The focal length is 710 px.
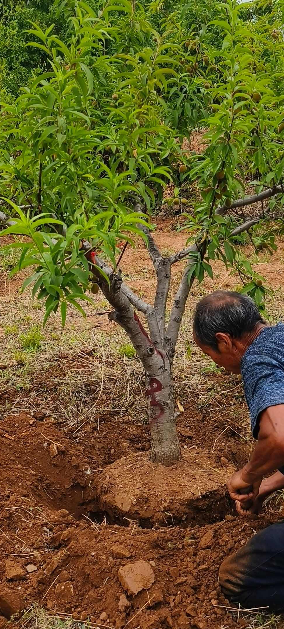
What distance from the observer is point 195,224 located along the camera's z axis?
303 centimetres

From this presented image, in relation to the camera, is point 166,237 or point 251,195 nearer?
point 251,195

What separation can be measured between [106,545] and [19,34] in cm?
1101

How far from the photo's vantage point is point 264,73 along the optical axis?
2.97 meters

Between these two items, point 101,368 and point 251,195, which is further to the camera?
point 101,368

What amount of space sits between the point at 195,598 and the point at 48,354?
2.43 m

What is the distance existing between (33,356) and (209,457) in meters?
1.63

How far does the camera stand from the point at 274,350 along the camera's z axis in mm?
2344

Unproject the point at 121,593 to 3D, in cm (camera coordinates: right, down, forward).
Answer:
(-7, 95, 256)

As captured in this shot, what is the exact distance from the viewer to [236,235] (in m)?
3.28

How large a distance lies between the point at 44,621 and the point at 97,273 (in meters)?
1.18

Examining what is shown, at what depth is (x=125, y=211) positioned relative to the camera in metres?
2.49

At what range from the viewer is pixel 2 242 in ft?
27.2

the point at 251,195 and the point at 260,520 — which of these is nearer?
the point at 260,520

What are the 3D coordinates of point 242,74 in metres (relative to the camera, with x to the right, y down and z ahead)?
(0.38, -0.90, 2.59)

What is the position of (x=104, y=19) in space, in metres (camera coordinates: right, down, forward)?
(-0.15, -1.15, 2.69)

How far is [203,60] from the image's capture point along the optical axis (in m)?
3.49

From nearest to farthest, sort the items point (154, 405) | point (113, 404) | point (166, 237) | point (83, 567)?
point (83, 567) → point (154, 405) → point (113, 404) → point (166, 237)

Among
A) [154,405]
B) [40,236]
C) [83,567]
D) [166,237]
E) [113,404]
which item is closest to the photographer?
[40,236]

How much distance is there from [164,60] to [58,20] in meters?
10.1

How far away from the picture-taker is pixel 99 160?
264cm

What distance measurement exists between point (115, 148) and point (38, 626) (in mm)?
1800

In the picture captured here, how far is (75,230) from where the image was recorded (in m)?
2.08
